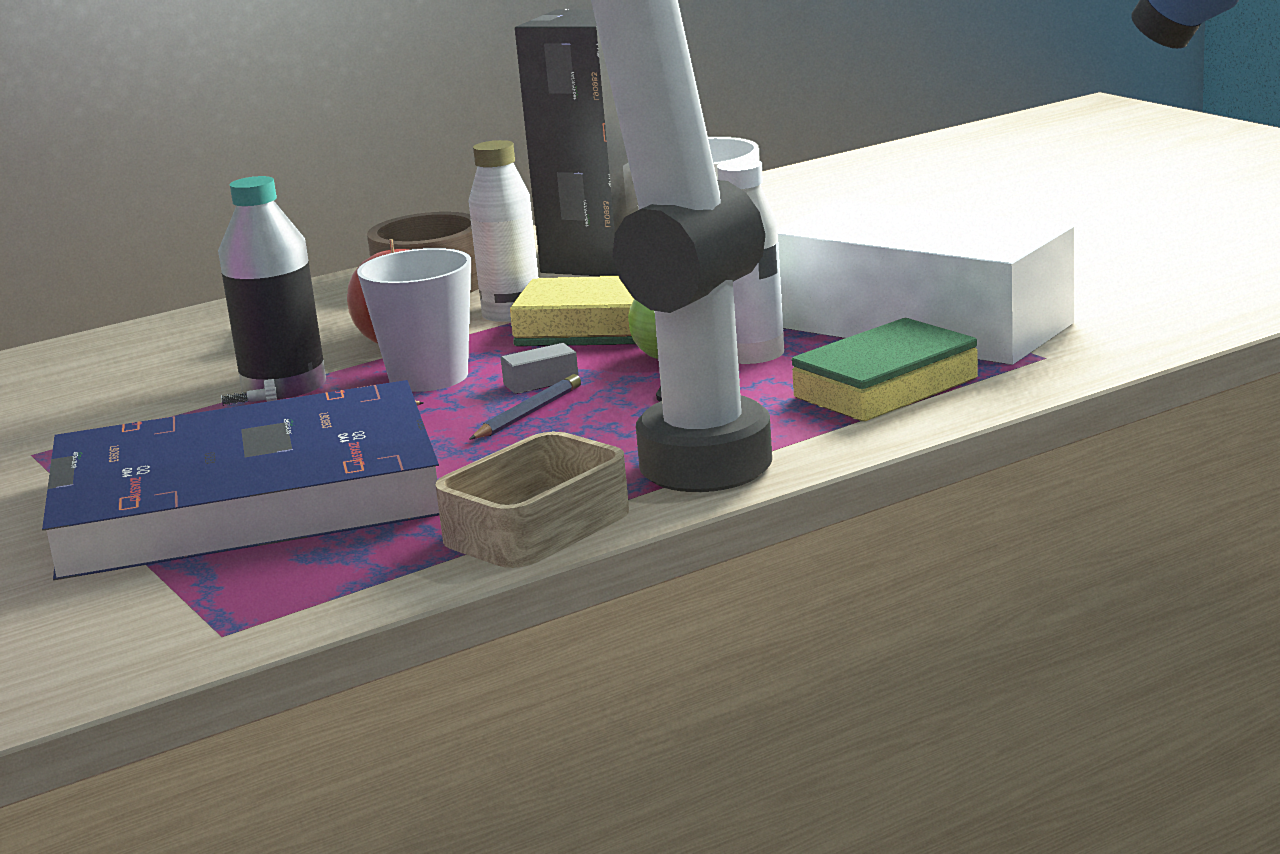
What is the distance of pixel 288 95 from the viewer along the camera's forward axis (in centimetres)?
386.9

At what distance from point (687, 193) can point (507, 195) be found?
14.49 inches

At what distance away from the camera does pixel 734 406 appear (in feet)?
3.766

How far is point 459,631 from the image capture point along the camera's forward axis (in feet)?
3.413

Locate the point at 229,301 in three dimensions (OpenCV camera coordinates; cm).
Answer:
(-28.3, -8.7, 133.9)

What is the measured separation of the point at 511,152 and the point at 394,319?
192 millimetres

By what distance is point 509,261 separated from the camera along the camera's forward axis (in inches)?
57.25

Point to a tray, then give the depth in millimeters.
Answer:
[537, 516], 1066 millimeters

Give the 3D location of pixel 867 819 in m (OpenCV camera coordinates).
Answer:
(0.273, 0.471, 2.328)

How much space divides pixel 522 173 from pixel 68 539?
3.053 metres

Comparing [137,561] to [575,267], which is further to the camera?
[575,267]

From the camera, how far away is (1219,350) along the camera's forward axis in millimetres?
1292

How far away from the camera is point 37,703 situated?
3.179ft

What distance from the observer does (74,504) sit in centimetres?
112.1

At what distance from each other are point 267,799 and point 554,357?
52.55 inches

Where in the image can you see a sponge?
(572, 312)

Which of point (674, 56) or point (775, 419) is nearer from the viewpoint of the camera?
point (674, 56)

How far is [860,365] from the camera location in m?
1.239

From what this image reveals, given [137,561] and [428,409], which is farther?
[428,409]
